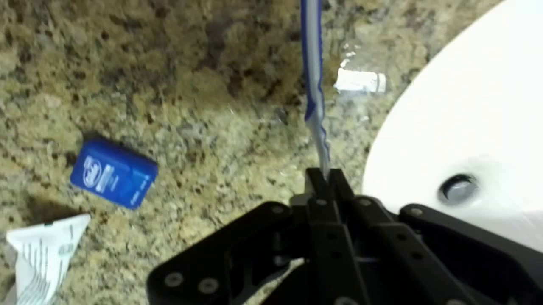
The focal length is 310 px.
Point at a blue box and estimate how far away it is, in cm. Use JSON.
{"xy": [113, 173], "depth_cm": 21.6}
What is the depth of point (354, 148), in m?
0.233
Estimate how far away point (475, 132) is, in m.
0.238
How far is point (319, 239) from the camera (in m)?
0.095
